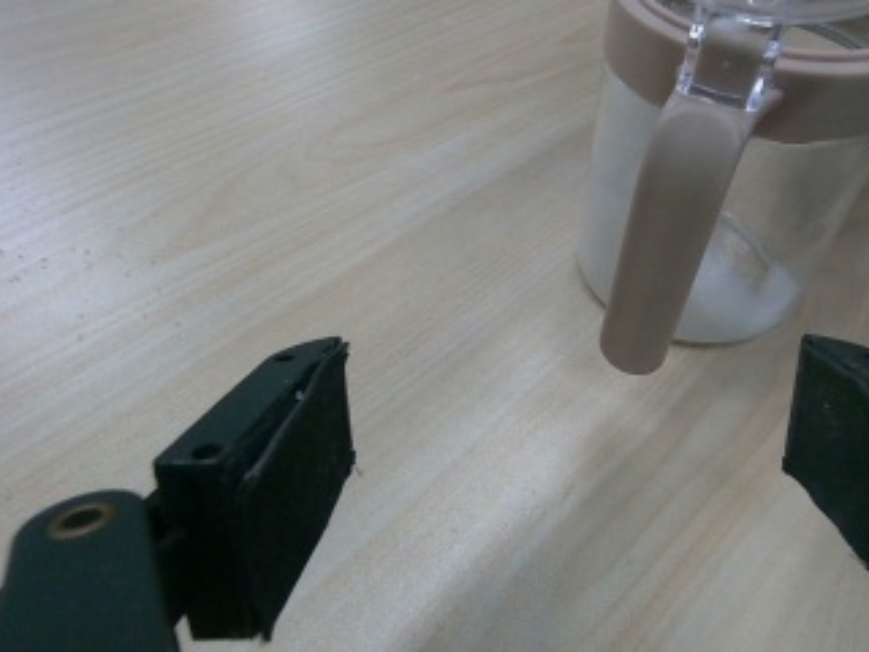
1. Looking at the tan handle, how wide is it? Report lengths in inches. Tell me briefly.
Around 0.6 in across.
